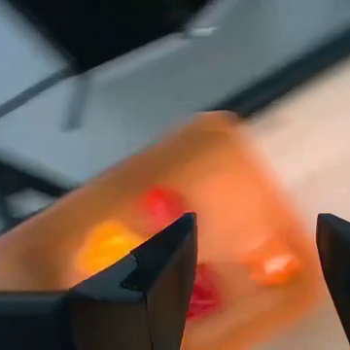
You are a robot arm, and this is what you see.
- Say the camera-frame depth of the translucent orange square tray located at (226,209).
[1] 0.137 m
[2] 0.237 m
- 2
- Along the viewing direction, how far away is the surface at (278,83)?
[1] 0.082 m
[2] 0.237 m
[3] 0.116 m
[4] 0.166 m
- 2
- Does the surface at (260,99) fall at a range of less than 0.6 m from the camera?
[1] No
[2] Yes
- 2
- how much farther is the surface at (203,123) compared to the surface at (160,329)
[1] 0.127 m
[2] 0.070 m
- 1
